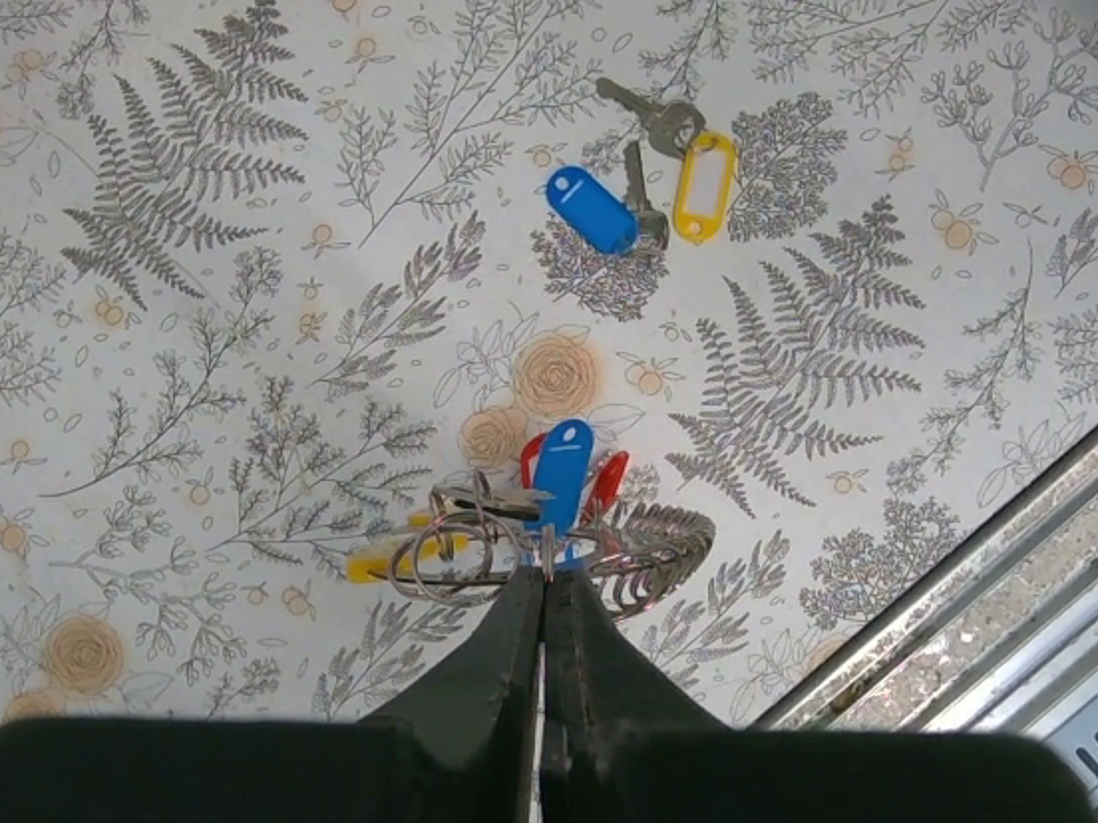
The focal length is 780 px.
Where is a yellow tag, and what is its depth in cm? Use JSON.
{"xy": [707, 173], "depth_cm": 34.9}
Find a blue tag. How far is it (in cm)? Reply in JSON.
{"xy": [583, 203], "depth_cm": 34.9}
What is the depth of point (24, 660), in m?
0.36
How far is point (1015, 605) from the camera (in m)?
0.35
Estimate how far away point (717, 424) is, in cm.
35.4
